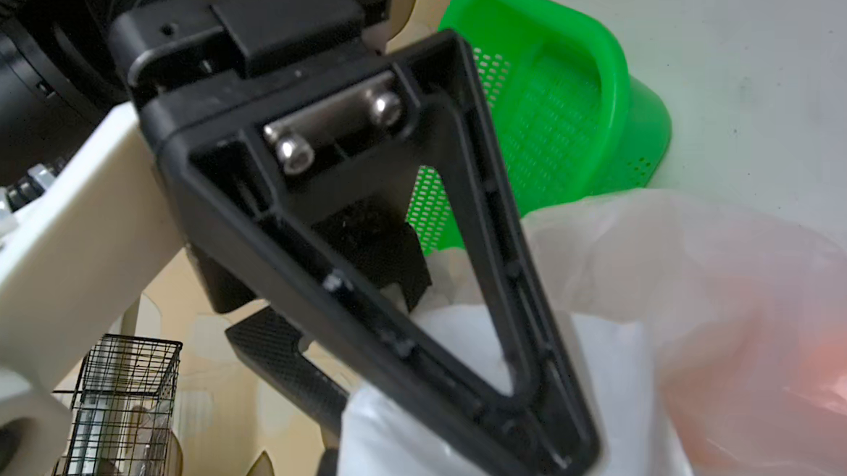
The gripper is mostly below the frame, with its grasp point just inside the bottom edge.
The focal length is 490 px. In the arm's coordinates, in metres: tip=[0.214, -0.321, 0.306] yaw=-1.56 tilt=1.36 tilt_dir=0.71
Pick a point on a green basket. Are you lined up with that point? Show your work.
Green basket: pixel (586, 159)
Where the gripper would land if lowered straight down: right of the image
Error right in the image ≈ -0.109 m
Error up in the image ≈ 0.143 m
Image right, in the arm's axes = (cos(yaw), sin(yaw)) = (cos(-1.56), sin(-1.56)) = (0.011, -1.000)
Image up, in the arm's axes = (-sin(yaw), cos(yaw)) = (1.000, 0.011)
Move = error right * image right + error up * image up = -0.109 * (0.011, -1.000) + 0.143 * (1.000, 0.011) = (0.142, 0.111) m
Target = tip + move = (0.214, -0.321) + (0.142, 0.111) = (0.356, -0.210) m
Length of the move = sqrt(0.142^2 + 0.111^2) = 0.180 m
Lined up (within 0.02 m)? 0.180 >= 0.02, so no
